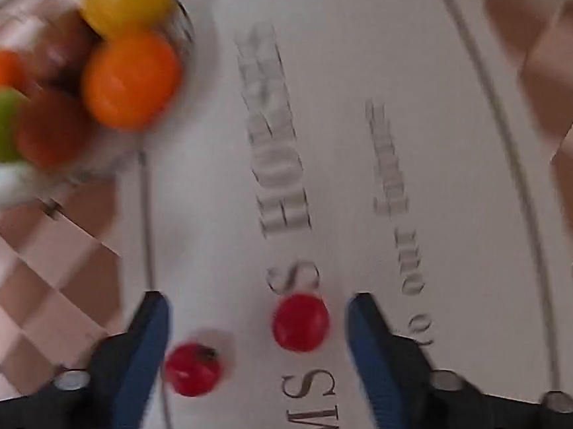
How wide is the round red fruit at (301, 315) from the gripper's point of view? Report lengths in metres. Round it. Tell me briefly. The round red fruit at (301, 315) is approximately 0.03m in width.
